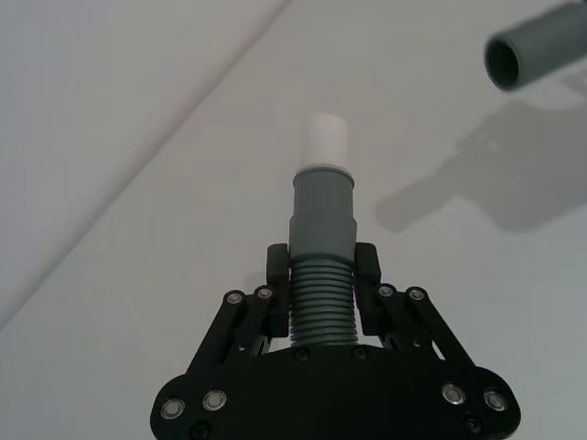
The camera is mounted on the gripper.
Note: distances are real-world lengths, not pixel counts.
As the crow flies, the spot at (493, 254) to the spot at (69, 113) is 33.2 cm.
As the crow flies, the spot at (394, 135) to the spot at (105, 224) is 24.9 cm.
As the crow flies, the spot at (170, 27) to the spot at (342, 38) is 16.4 cm.
